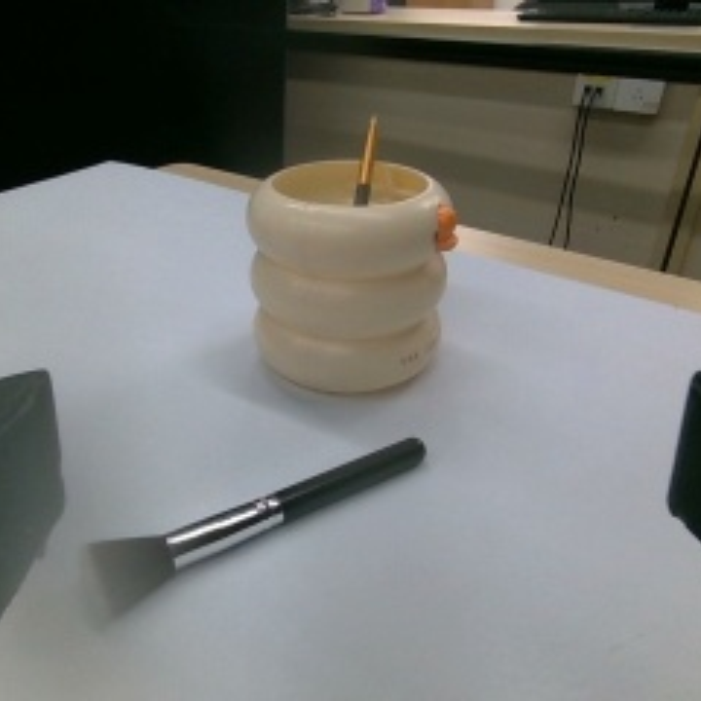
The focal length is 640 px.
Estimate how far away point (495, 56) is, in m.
1.09
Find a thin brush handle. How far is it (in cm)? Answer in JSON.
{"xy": [211, 533], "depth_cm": 23.5}
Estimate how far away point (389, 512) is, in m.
0.26
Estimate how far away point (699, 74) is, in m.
0.95
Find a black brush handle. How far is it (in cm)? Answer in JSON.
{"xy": [319, 489], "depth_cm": 25.5}
